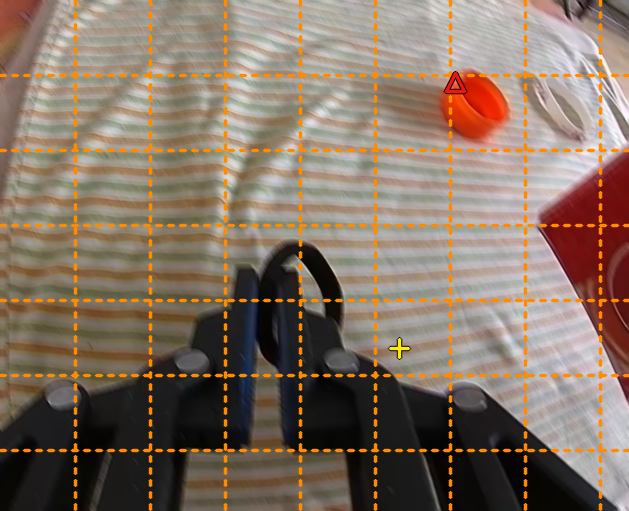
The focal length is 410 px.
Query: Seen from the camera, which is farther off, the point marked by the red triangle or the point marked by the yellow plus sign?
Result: the point marked by the red triangle
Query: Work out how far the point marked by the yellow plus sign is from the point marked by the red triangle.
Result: approx. 17 cm
